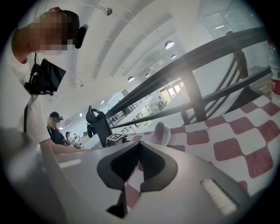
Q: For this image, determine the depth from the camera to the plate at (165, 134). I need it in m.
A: It's about 0.32 m away.
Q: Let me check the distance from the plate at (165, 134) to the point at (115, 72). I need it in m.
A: 5.61 m or so.
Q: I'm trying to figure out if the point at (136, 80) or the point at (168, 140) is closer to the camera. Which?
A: The point at (168, 140) is closer to the camera.
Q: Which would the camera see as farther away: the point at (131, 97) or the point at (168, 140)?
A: The point at (131, 97), I'd say.
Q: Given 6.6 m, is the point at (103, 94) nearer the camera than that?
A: Yep
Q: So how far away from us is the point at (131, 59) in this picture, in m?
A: Its depth is about 4.01 m.
